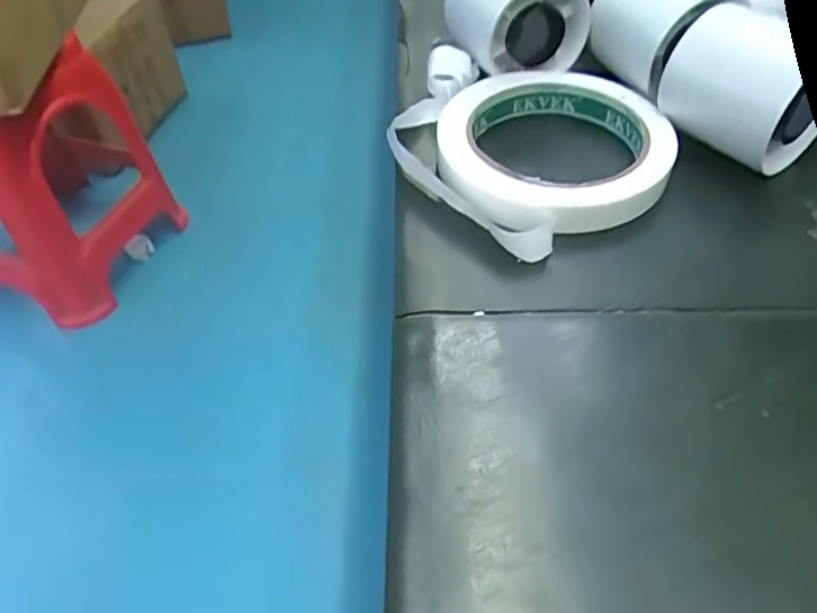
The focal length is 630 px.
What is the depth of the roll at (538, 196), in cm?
29.5
